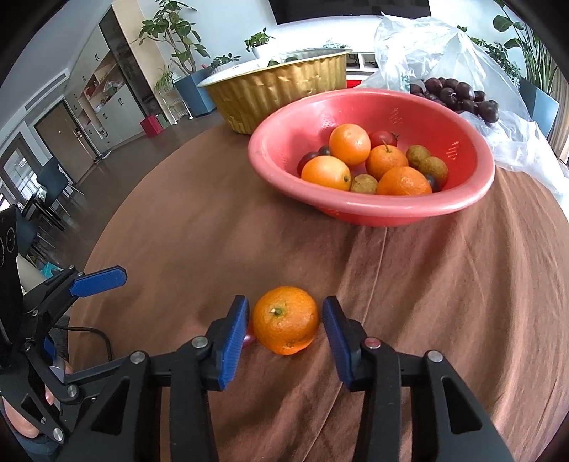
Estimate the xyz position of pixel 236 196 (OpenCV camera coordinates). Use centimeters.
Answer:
(-4.9, -5.1, 21.2)

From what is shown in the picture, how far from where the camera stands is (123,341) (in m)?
0.147

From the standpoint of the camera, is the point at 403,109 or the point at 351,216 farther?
the point at 403,109

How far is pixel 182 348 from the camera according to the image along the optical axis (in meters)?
0.071

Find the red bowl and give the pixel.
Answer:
[459,204]

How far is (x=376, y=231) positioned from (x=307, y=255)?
0.054m

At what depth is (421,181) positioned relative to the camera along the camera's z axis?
11.6cm

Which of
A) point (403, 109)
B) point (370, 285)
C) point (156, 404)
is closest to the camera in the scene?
point (156, 404)

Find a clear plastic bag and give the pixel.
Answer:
(441, 53)

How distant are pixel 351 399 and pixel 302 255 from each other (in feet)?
0.334

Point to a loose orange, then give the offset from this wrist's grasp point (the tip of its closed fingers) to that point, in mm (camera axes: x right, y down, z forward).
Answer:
(285, 320), offset (-1, 0, -25)

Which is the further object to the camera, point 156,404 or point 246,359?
point 246,359

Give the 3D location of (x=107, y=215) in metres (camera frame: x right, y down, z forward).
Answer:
(-1.572, -0.284, 1.440)

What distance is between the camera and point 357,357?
0.070m

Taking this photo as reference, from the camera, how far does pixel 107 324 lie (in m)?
0.161

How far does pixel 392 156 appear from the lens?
151 mm

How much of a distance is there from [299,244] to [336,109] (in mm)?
160

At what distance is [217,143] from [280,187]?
259mm

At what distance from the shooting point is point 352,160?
157mm

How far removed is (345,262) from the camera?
0.473 ft
